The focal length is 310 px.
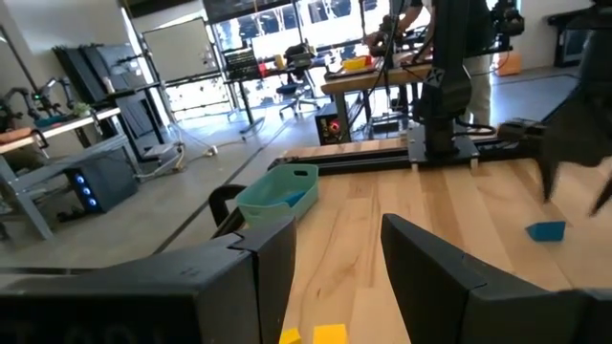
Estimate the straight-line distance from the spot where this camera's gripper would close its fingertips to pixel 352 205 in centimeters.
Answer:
43.9

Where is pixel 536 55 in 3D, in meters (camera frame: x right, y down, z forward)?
(2.998, -1.571, 4.035)

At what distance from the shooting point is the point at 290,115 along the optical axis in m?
4.68

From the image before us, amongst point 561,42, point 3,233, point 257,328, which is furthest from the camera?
point 561,42

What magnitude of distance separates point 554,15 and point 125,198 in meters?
5.48

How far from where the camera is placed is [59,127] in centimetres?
284.8

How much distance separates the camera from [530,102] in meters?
3.14

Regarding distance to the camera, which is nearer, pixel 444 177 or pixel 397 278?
pixel 397 278

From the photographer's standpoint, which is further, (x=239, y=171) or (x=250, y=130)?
(x=250, y=130)

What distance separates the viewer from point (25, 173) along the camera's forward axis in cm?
263.4

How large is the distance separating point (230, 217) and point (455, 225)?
1.212 feet

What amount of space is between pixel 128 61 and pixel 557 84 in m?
5.28

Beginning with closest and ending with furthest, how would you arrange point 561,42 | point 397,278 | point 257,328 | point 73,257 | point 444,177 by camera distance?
point 257,328 < point 397,278 < point 444,177 < point 73,257 < point 561,42

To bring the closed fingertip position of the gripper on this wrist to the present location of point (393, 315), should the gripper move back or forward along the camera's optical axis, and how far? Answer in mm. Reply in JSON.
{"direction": "forward", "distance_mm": 215}

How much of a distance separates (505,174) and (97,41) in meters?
5.03

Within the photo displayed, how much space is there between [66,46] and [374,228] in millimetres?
4759

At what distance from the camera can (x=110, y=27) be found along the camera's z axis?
4231 millimetres

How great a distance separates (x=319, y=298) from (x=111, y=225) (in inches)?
113.58

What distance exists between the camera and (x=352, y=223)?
0.49m

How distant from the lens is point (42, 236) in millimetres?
2702

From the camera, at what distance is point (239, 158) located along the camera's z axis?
140.80 inches

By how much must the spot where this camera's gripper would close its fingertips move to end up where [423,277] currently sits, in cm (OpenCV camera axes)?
(1.7, 0.6, -3.5)

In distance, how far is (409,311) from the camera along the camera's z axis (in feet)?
0.27

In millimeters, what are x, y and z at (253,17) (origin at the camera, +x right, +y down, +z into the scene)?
(-738, -2105, 4118)

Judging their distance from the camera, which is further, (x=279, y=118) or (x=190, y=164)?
(x=279, y=118)

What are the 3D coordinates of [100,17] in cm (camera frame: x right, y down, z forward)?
(-280.2, -212.0, 412.5)

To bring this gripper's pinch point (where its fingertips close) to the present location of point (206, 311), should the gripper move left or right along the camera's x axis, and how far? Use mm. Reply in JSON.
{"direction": "left", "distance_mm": 23}
